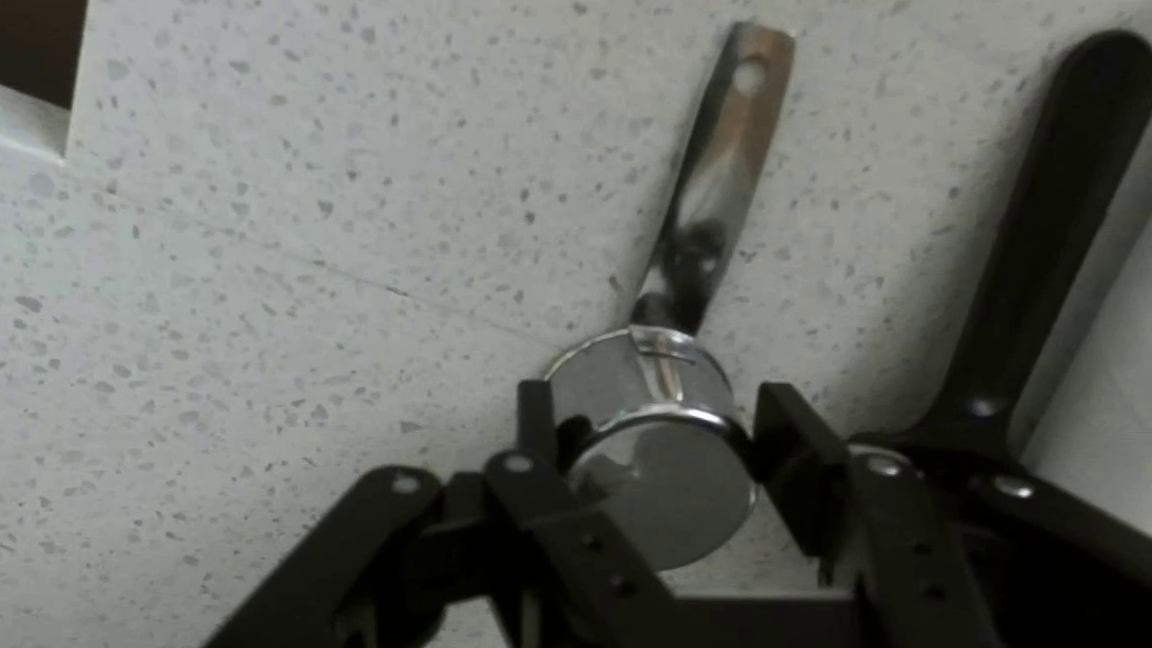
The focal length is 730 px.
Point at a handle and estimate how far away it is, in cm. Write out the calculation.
Pixel: (738, 114)
Opposite edges: (680, 169), (752, 193)
Apparent span = sqrt((752 - 680)**2 + (193 - 169)**2) = 76 px
True span ~ 1.7 cm
Depth = focal length * true span / apparent span = 730 * 1.7 / 76 = 16.3 cm
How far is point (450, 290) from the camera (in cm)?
17.5
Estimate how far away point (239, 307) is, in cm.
17.4
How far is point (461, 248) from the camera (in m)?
0.171
